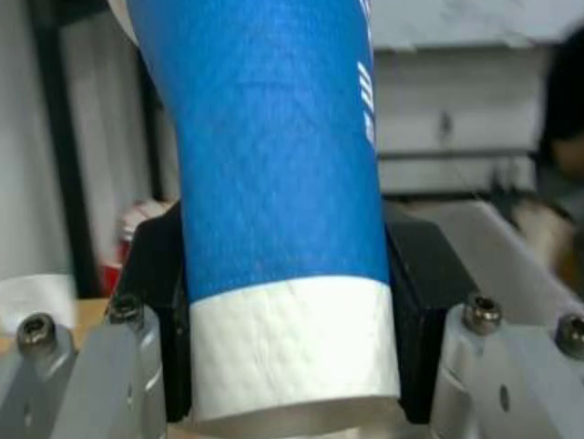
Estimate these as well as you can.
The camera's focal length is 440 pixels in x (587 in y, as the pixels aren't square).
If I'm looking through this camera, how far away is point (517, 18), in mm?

around 2524 mm

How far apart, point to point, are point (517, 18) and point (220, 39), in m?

around 2.842 m

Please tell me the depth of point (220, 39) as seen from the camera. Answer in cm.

around 9.1 cm

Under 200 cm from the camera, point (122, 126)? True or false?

true

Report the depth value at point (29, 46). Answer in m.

around 0.737 m

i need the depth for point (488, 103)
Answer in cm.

around 284.1 cm

